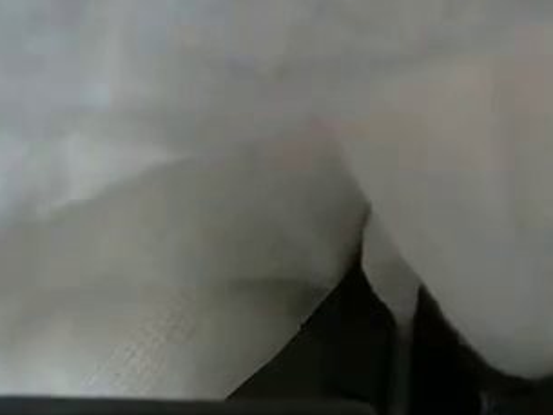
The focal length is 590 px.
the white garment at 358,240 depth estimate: 9.4 centimeters
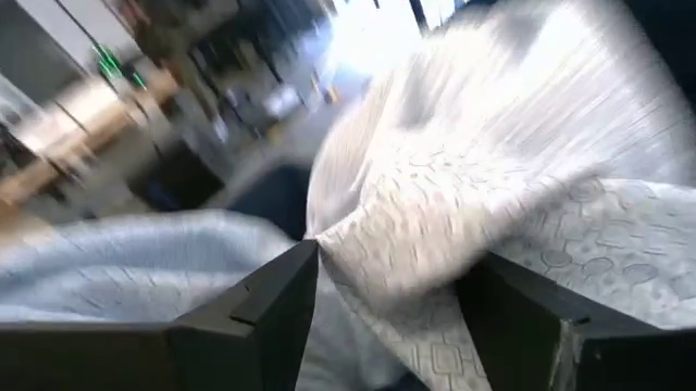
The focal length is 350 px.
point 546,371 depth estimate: 6.2 centimeters
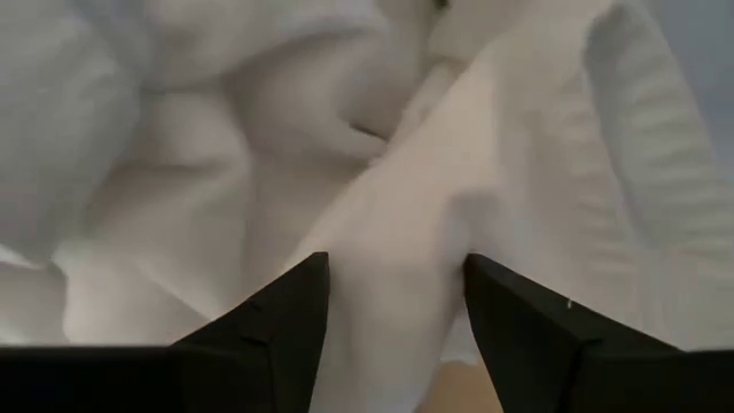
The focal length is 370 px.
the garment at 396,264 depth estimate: 10.4 centimeters
